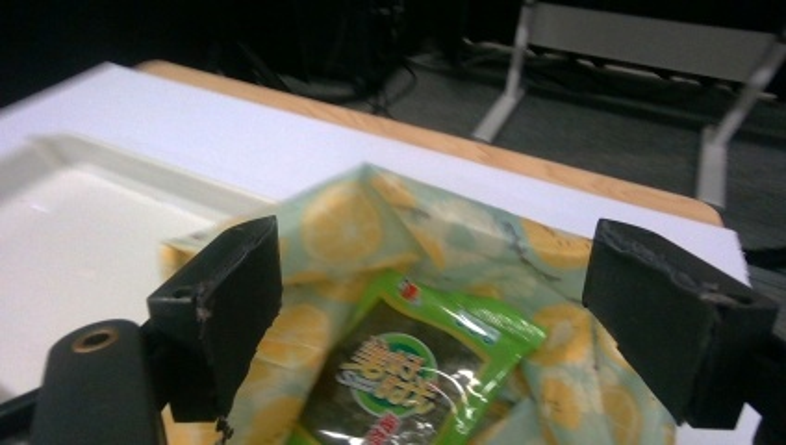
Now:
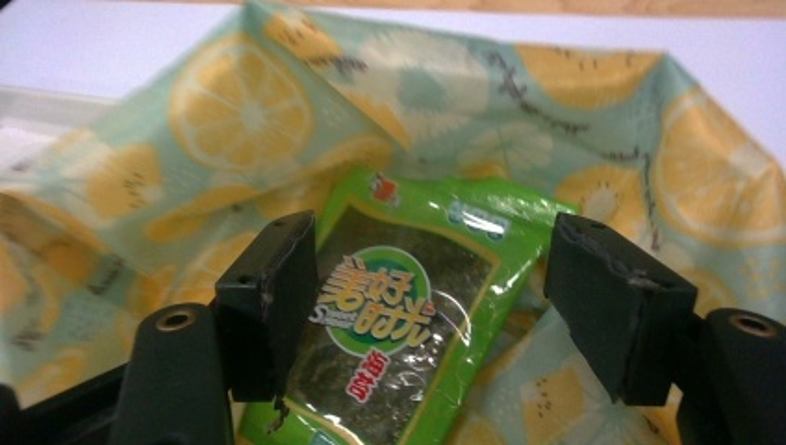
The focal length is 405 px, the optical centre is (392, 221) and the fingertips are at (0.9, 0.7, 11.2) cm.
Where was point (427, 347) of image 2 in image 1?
[430, 416]
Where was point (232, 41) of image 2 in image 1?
[349, 185]
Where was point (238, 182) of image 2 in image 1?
[319, 269]
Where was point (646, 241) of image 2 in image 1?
[589, 364]
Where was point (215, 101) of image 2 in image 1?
[330, 218]
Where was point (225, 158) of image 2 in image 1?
[323, 254]
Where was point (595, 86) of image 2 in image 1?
[567, 256]
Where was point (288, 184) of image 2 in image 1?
[344, 275]
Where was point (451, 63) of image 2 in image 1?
[482, 225]
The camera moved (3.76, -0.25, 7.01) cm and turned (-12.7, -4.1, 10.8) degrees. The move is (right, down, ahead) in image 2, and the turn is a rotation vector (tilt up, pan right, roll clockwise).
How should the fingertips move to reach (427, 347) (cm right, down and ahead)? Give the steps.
In image 1: (430, 416)
Lens distortion: small
Without the rotation = (430, 416) rotated by (12.7, 4.1, -10.8) degrees = (481, 304)
Shift in x = 481 - 427 = 54 px
Pixels from centre = 481 - 392 = 89 px
Depth = (focal length · move right - pixels from centre · move ahead) / shift = (405 · 3.76 - 89 · 7.01) / 54 = (1522.8 - 623.89) / 54 = 898.91 / 54 = 16.6 cm
Right of the camera = (x - centre x) · depth / focal length = (427 - 392) · 16.6 / 405 = 1.4 cm
Down from the camera = (y - centre y) · depth / focal length = (347 - 221) · 16.6 / 405 = 5.2 cm
From the fingertips = (right, down, depth) - fingertips = (1.4, 5.2, 16.6) - (0.9, 0.7, 11.2) = (0.5, 4.5, 5.4) cm
Between the fingers? no
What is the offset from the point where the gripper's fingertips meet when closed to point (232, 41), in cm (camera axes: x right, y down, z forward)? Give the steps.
In image 1: (349, 185)
Lens distortion: small
Without the rotation = (349, 185) rotated by (12.7, 4.1, -10.8) degrees = (362, 99)
Shift in x = 362 - 232 = 130 px
Pixels from centre = 362 - 392 = -30 px
Depth = (focal length · move right - pixels from centre · move ahead) / shift = (405 · 3.76 - (-30) · 7.01) / 130 = (1522.8 - (-210.3)) / 130 = 1733.1 / 130 = 13.3 cm
Right of the camera = (x - centre x) · depth / focal length = (232 - 392) · 13.3 / 405 = -5.3 cm
Down from the camera = (y - centre y) · depth / focal length = (41 - 221) · 13.3 / 405 = -5.9 cm
From the fingertips = (right, down, depth) - fingertips = (-5.3, -5.9, 13.3) - (0.9, 0.7, 11.2) = (-6.2, -6.6, 2.1) cm
Between the fingers? no
